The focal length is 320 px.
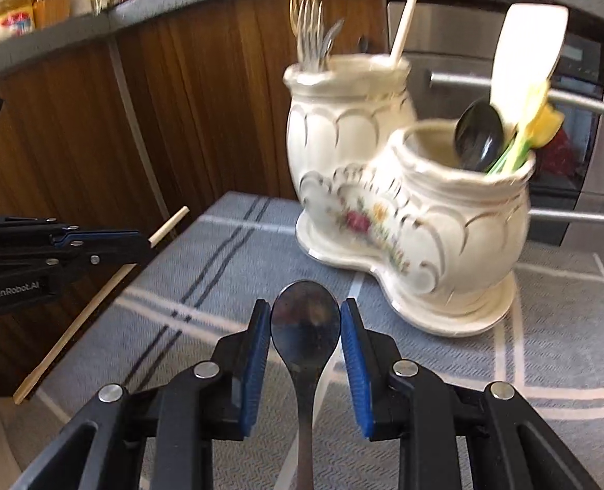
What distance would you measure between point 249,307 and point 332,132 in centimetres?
14.1

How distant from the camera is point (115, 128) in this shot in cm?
48.4

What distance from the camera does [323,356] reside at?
0.115 metres

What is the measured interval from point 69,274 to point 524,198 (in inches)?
9.07

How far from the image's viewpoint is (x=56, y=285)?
11.2 centimetres

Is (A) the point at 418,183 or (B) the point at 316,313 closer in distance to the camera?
(B) the point at 316,313

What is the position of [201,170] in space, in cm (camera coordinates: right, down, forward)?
(-19.2, -14.1, 57.9)

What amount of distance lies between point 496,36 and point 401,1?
0.146 meters

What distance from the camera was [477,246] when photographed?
5.43 inches

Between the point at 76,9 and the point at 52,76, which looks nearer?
the point at 52,76

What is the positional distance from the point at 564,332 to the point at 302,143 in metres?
0.233

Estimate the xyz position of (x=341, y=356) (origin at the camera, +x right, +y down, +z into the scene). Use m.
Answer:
(0.025, 0.072, 0.197)

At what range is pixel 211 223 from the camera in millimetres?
329

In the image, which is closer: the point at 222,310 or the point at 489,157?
the point at 489,157

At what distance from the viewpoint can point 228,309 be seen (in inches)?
9.35

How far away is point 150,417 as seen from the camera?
65 mm

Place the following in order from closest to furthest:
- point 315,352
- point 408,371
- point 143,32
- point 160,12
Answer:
1. point 408,371
2. point 315,352
3. point 160,12
4. point 143,32

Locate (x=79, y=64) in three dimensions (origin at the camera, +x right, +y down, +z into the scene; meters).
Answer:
(-0.369, -0.293, 0.366)

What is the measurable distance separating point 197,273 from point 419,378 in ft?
0.769

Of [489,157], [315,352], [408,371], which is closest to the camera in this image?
[408,371]

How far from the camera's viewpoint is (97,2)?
566 millimetres

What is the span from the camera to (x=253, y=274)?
0.263 metres
